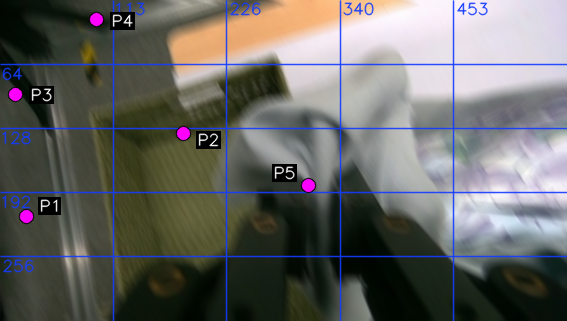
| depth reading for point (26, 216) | 45 inches. |
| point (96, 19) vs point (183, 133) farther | Point (96, 19). |
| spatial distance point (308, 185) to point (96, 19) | 57 inches. |
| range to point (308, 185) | 4 inches. |
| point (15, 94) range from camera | 48 inches. |
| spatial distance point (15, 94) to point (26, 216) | 21 inches. |
